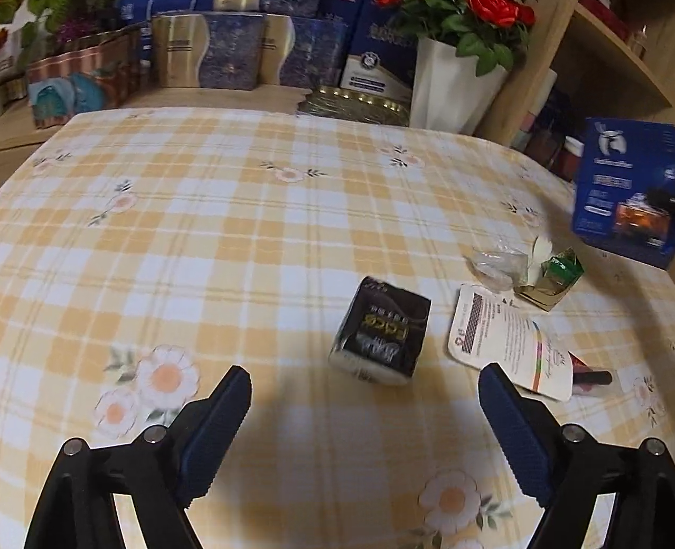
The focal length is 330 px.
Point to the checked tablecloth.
x=260, y=244
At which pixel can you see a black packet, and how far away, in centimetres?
x=381, y=334, 18.4 centimeters
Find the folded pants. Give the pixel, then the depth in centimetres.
folded pants not visible
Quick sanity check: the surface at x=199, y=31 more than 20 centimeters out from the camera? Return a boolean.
true
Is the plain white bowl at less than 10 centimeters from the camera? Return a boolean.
not visible
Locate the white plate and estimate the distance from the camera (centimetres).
not in the image
